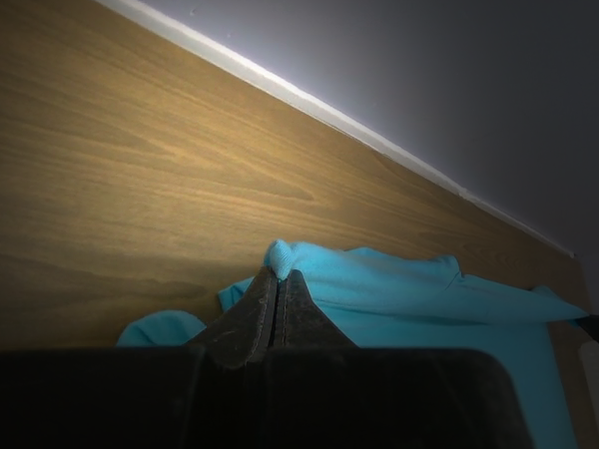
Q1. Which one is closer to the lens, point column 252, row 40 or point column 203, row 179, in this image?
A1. point column 203, row 179

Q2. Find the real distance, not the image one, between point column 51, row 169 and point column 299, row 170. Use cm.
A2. 16.2

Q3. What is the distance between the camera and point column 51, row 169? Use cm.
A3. 17.4

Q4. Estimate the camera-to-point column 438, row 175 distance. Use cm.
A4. 47.6

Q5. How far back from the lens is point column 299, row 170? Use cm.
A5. 29.0

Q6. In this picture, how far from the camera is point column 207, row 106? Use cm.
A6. 24.6

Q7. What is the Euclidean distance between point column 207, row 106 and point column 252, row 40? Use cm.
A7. 6.9

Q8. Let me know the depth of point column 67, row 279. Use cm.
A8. 16.6

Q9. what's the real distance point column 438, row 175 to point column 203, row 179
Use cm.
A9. 33.6

